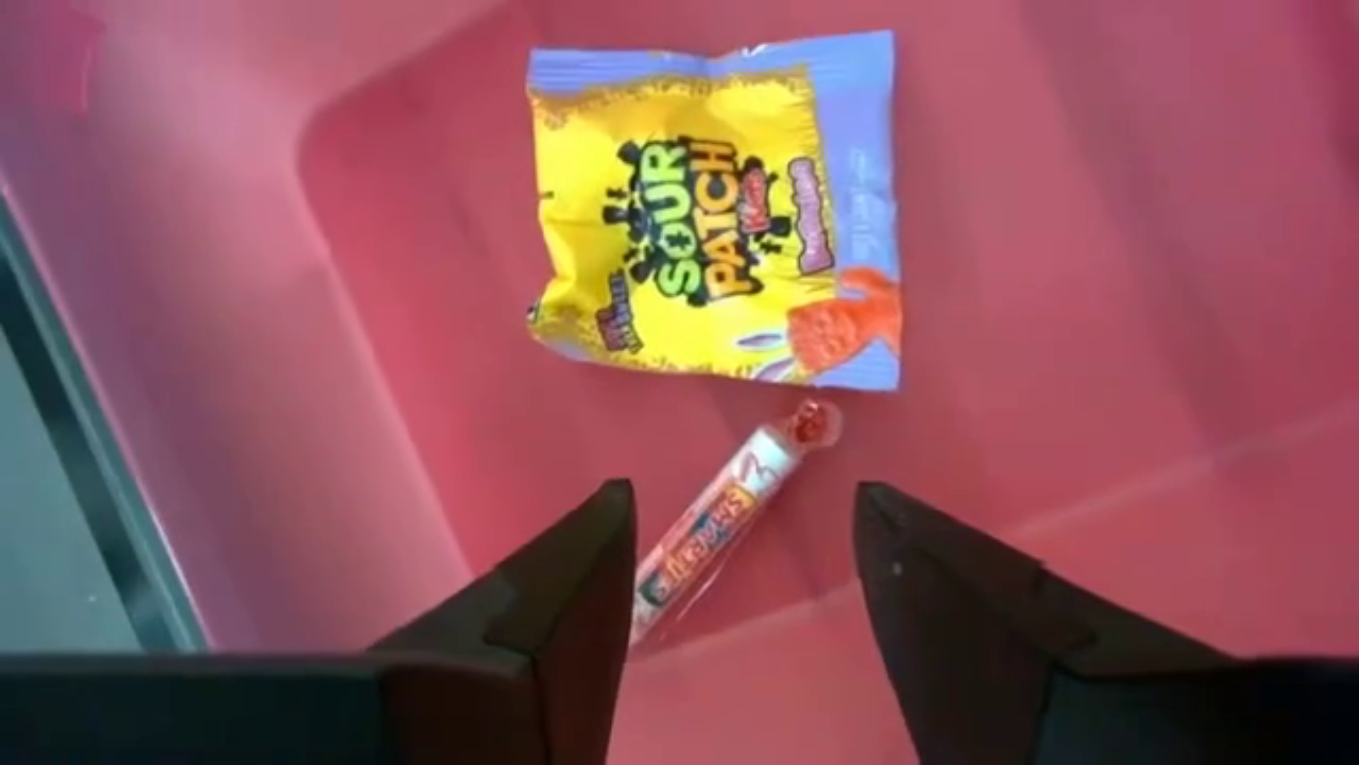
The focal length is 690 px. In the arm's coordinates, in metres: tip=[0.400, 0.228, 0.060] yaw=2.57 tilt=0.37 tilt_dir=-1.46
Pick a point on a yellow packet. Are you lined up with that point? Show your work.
Yellow packet: at (712, 213)
Where the gripper would land: (784, 455)
Offset right in the image ≈ -0.015 m
Offset up in the image ≈ 0.055 m
Image right, in the arm's axes = (cos(yaw), sin(yaw)) = (cos(2.57), sin(2.57)) = (-0.841, 0.541)
Image up, in the arm's axes = (-sin(yaw), cos(yaw)) = (-0.541, -0.841)
Move = offset right × image right + offset up × image up = -0.015 × (-0.841, 0.541) + 0.055 × (-0.541, -0.841) = (-0.017, -0.054) m
New position = tip + move = (0.400, 0.228) + (-0.017, -0.054) = (0.383, 0.174) m
Distance to move = √((-0.017)² + (-0.054)²) = 0.057 m
Lined up (within 0.02 m)? 0.057 ≥ 0.02, so no
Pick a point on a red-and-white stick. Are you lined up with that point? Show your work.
Red-and-white stick: at (712, 534)
Where the gripper would land: (784, 455)
Offset right in the image ≈ -0.017 m
Offset up in the image ≈ -0.019 m
Image right, in the arm's axes = (cos(yaw), sin(yaw)) = (cos(2.57), sin(2.57)) = (-0.841, 0.541)
Image up, in the arm's axes = (-sin(yaw), cos(yaw)) = (-0.541, -0.841)
Move = offset right × image right + offset up × image up = -0.017 × (-0.841, 0.541) + (-0.019) × (-0.541, -0.841) = (0.025, 0.007) m
New position = tip + move = (0.400, 0.228) + (0.025, 0.007) = (0.425, 0.235) m
Distance to move = √(0.025² + 0.007²) = 0.026 m
Lined up (within 0.02 m)? 0.026 ≥ 0.02, so no
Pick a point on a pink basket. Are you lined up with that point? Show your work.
Pink basket: at (1105, 279)
Where the gripper would land: (784, 455)
Offset right in the image ≈ 0.070 m
Offset up in the image ≈ 0.040 m
Image right, in the arm's axes = (cos(yaw), sin(yaw)) = (cos(2.57), sin(2.57)) = (-0.841, 0.541)
Image up, in the arm's axes = (-sin(yaw), cos(yaw)) = (-0.541, -0.841)
Move = offset right × image right + offset up × image up = 0.070 × (-0.841, 0.541) + 0.040 × (-0.541, -0.841) = (-0.081, 0.004) m
New position = tip + move = (0.400, 0.228) + (-0.081, 0.004) = (0.319, 0.232) m
Distance to move = √((-0.081)² + 0.004²) = 0.081 m
Lined up (within 0.02 m)? 0.081 ≥ 0.02, so no
